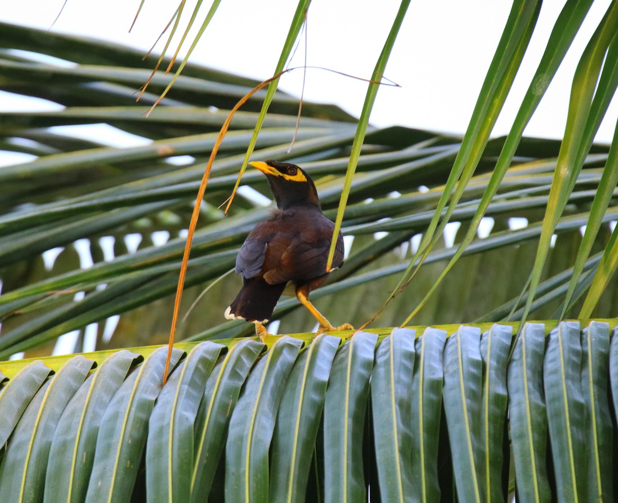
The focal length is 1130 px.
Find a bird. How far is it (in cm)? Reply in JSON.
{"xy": [285, 250], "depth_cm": 120.6}
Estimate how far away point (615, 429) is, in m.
0.80
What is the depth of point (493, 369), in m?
0.83
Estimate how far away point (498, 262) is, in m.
1.22
